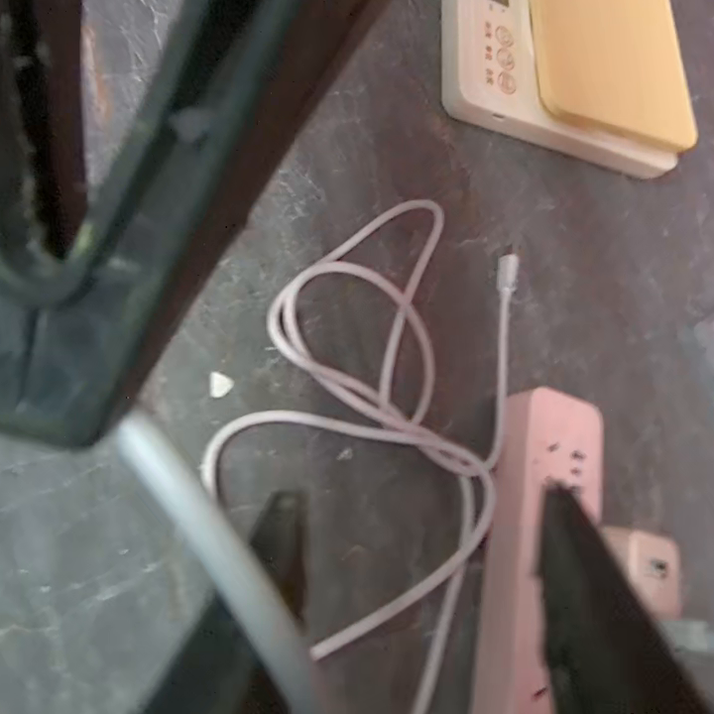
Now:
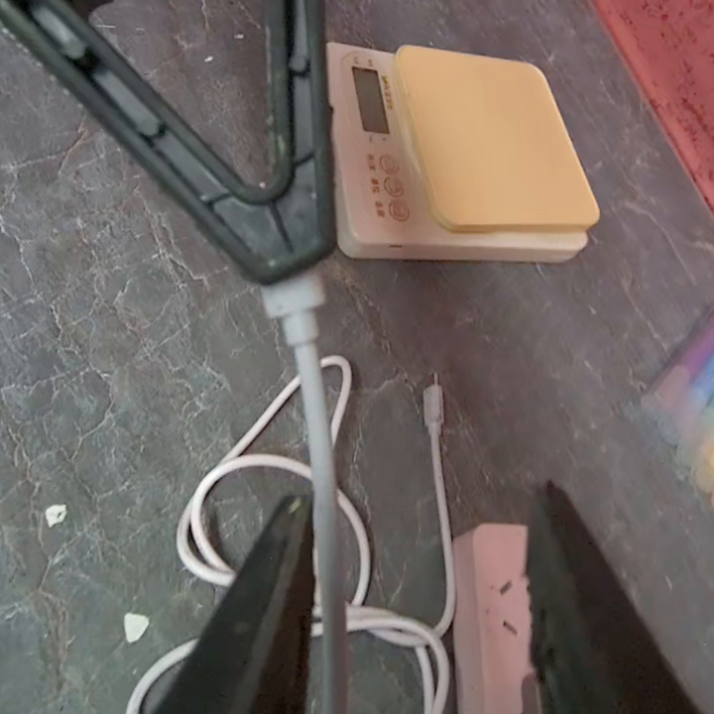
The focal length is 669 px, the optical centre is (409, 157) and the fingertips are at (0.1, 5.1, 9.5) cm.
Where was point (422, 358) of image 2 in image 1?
[503, 228]
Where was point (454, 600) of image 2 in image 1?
[502, 446]
